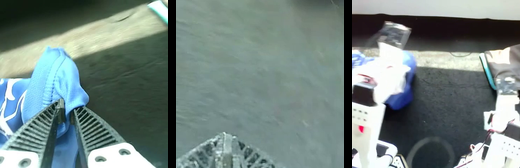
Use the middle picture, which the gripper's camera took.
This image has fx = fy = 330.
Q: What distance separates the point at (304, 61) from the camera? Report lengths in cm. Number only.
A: 20.9
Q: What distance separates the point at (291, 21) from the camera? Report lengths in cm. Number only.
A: 20.7
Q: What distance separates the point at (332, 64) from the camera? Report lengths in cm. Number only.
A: 21.2
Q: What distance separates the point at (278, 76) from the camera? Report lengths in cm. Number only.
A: 20.6
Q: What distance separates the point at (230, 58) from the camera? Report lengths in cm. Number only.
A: 20.1
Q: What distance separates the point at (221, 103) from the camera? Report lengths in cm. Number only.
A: 20.0
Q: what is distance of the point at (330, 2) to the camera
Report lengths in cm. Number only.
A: 21.1
